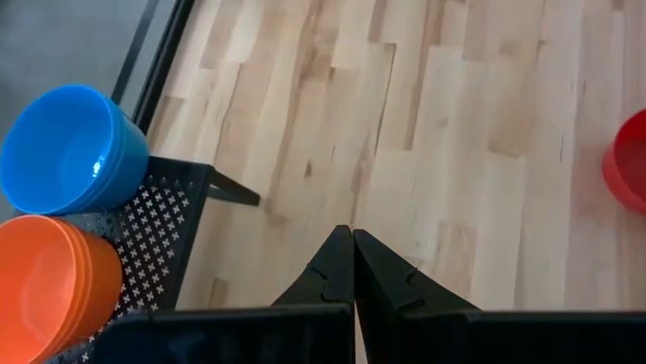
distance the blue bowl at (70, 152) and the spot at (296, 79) roughly 28.9 cm
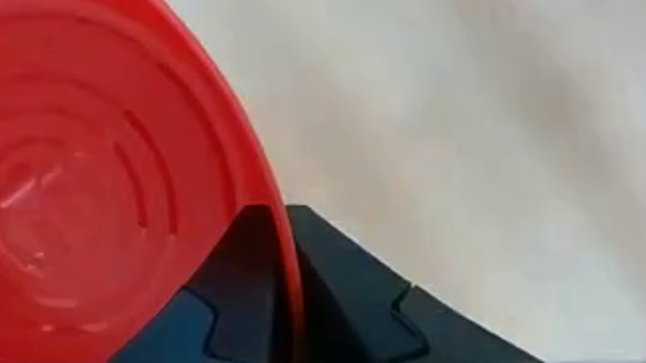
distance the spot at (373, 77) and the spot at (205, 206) roughly 11.9 cm
